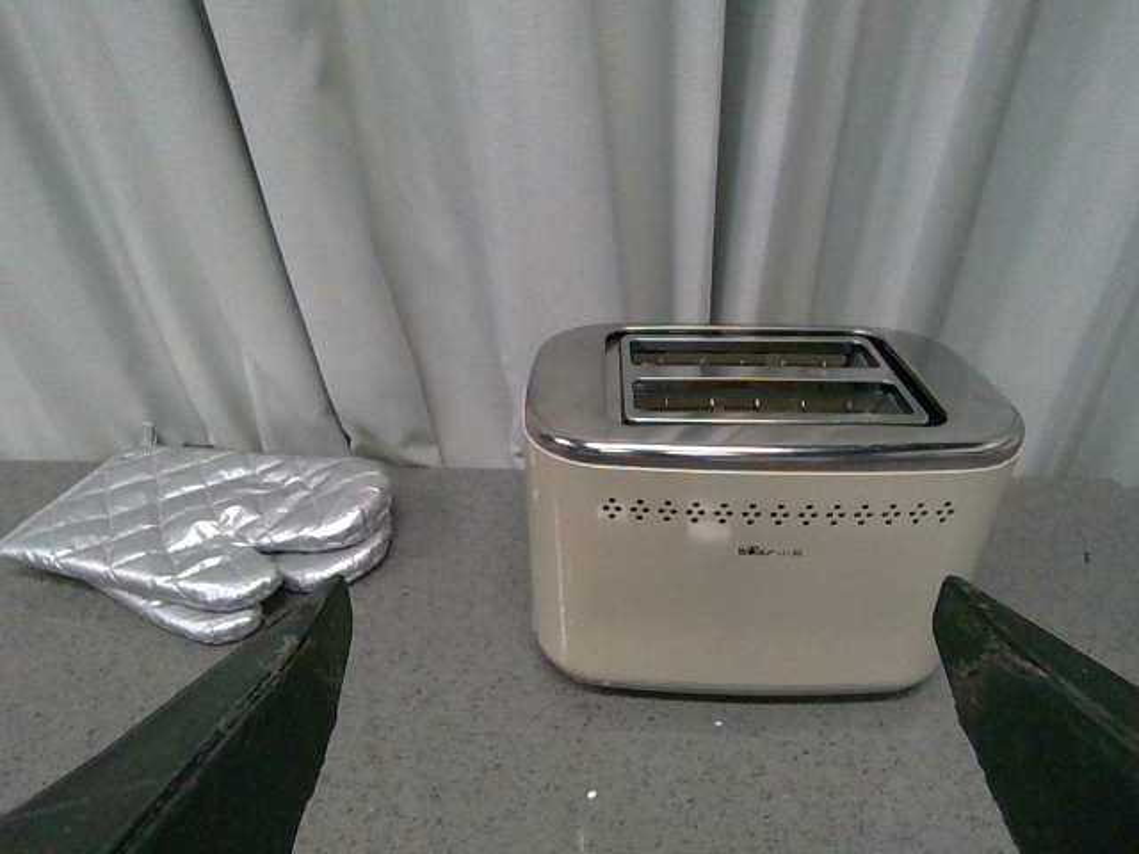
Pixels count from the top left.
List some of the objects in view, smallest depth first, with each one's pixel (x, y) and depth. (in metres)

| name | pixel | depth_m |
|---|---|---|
| cream toaster | [714, 509] | 0.337 |
| silver oven mitt | [193, 541] | 0.492 |
| white curtain | [321, 226] | 0.508 |

